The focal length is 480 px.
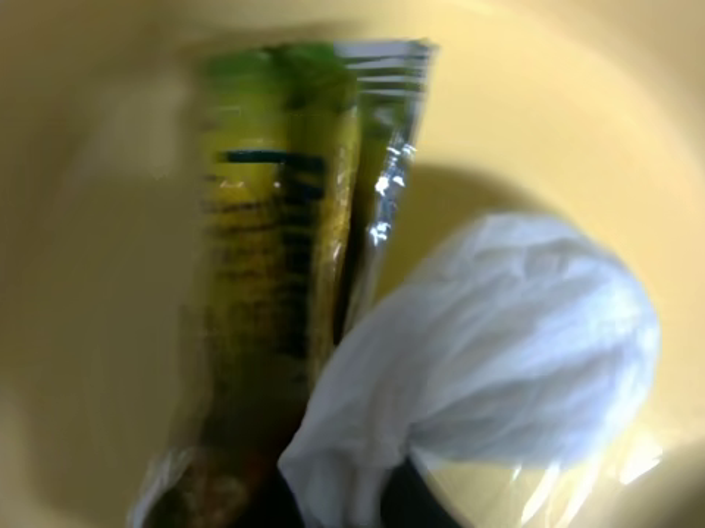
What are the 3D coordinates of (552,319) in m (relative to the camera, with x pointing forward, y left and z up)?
(0.091, -0.038, -0.010)

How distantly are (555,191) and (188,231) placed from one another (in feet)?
0.244

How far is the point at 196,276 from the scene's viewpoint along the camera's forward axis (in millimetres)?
97

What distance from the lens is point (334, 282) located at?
0.299 feet

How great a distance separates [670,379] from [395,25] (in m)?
0.087

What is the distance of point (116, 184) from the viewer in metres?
0.097

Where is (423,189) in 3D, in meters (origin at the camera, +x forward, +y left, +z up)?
(0.096, -0.014, 0.015)

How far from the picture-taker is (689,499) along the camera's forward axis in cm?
9.5

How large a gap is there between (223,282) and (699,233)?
90 mm

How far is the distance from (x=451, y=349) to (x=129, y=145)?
2.98 inches

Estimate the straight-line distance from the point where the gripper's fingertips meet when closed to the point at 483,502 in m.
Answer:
0.033

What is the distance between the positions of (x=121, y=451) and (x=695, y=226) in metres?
0.124

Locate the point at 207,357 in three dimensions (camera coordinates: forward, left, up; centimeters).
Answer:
(9.6, 2.9, -1.9)

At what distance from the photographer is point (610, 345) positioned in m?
0.092

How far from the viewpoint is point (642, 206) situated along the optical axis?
0.091 metres

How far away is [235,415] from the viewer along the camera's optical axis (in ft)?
0.305

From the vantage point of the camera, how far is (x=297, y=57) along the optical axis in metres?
0.087

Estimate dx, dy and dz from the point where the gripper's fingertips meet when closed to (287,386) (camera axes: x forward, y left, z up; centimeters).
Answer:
(-0.3, 0.9, 1.0)

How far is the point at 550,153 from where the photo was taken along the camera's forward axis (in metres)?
0.093

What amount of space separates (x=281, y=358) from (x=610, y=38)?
0.279 feet

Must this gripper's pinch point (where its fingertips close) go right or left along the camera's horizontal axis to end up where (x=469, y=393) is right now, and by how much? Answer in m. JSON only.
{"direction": "right", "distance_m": 0.025}
